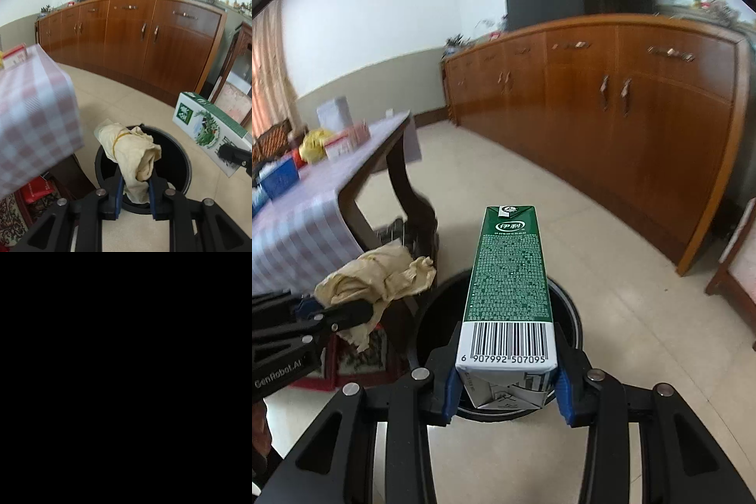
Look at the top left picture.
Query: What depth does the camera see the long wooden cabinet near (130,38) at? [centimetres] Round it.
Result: 74 centimetres
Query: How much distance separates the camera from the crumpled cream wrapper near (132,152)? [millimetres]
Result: 97 millimetres
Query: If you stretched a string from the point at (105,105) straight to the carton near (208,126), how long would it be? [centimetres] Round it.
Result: 74 centimetres
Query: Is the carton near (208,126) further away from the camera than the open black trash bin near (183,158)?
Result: no
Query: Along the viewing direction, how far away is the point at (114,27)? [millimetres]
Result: 743 millimetres
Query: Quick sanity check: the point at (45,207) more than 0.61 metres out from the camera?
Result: no
